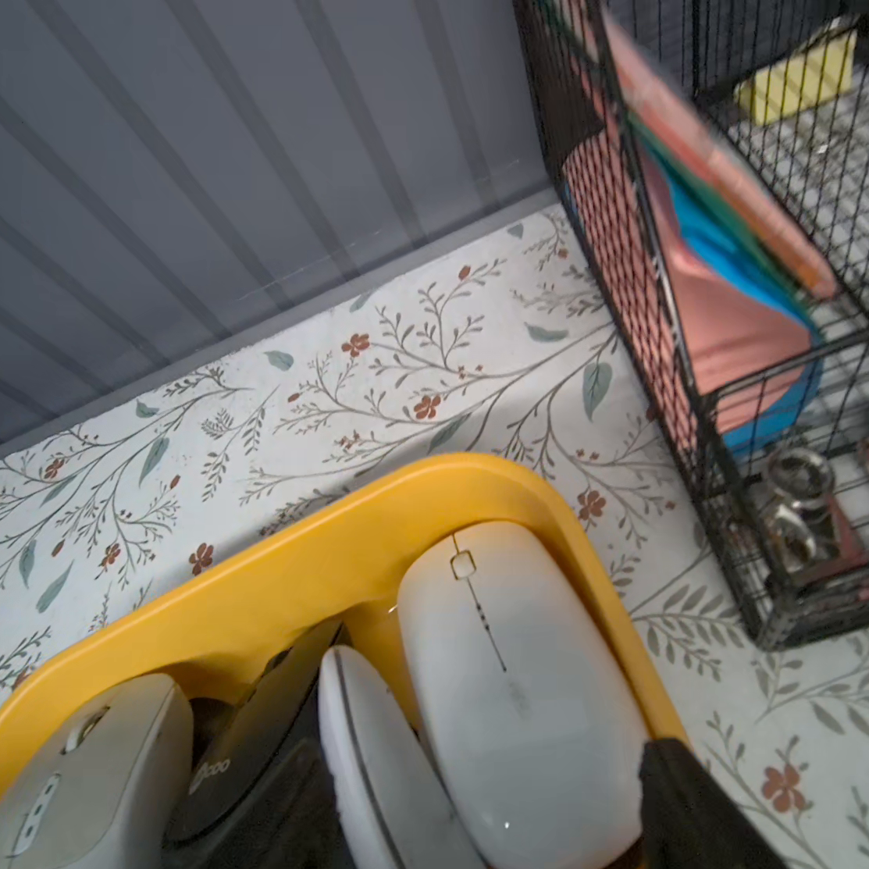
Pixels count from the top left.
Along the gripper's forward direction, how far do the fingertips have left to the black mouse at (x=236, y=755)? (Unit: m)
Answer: 0.048
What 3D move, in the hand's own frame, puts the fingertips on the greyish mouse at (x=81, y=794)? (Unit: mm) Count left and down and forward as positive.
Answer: (129, 77, 45)
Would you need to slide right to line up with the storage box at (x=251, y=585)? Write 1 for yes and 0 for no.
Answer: 0
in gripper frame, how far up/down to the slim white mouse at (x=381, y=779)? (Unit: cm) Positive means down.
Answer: 3.0
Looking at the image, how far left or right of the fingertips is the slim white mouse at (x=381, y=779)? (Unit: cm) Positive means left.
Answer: 2.4
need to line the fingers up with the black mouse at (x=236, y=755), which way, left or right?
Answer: left
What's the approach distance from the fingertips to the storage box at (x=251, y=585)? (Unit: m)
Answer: 0.095
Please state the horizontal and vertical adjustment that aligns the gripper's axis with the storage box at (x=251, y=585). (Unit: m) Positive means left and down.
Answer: (0.086, 0.037)
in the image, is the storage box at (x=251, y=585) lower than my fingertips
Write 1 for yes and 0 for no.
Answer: 0
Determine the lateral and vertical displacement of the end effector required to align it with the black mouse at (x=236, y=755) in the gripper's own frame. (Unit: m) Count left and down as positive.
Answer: (0.078, 0.064)
